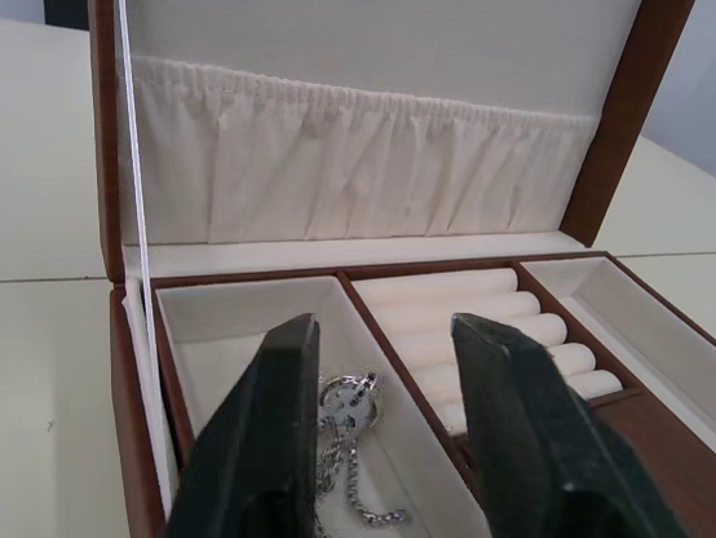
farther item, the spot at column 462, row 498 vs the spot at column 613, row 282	spot at column 613, row 282
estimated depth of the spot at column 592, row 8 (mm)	223
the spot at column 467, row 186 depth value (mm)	238
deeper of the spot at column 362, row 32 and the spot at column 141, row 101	spot at column 362, row 32
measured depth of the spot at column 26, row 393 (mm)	174
